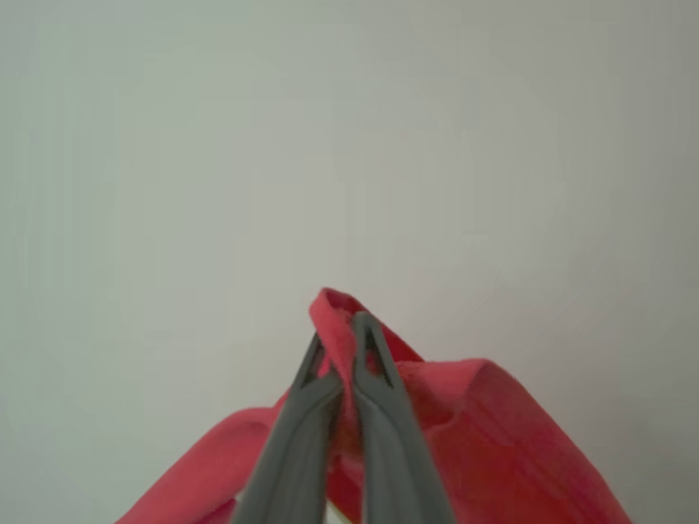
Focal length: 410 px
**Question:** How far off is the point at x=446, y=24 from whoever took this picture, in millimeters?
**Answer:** roughly 259mm

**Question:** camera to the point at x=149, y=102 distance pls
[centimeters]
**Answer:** roughly 35.4cm

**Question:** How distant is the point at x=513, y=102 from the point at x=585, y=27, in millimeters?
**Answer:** roughly 56mm

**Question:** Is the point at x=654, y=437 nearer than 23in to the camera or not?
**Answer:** yes

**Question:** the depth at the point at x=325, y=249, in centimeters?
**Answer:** roughly 34.2cm

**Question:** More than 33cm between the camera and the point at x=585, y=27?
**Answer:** no

